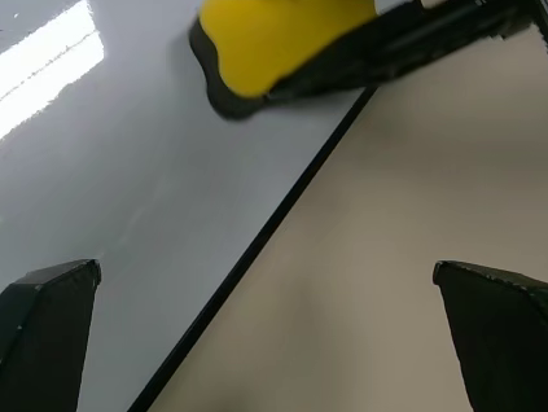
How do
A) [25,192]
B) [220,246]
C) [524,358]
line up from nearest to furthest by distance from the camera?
1. [524,358]
2. [25,192]
3. [220,246]

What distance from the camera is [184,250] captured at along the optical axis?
0.150 m

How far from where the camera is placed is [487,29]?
16.0 cm

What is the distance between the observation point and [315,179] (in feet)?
0.635

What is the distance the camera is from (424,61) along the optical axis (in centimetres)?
16.4

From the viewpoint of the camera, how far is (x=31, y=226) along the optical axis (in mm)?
125

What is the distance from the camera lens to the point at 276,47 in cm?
16.5

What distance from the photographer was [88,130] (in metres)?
0.141

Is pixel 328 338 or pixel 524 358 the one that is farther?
pixel 328 338

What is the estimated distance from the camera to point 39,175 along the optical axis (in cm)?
13.0

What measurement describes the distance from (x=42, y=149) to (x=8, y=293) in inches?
2.77

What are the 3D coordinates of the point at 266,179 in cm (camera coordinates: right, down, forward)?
(-0.3, -0.9, 17.6)

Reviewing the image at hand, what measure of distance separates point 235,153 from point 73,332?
3.80 inches

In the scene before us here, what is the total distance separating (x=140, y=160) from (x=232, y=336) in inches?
2.34

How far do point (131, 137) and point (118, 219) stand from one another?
0.083 feet

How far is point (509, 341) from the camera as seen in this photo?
0.081 meters

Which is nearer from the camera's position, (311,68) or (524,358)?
(524,358)

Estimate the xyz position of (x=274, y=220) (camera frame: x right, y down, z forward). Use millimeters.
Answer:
(0, 5, 176)

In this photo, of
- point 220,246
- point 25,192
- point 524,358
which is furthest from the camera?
point 220,246

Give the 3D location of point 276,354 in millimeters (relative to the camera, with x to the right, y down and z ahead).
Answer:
(1, 45, 155)

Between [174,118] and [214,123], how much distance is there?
0.015 m

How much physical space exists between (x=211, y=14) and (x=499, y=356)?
0.124m
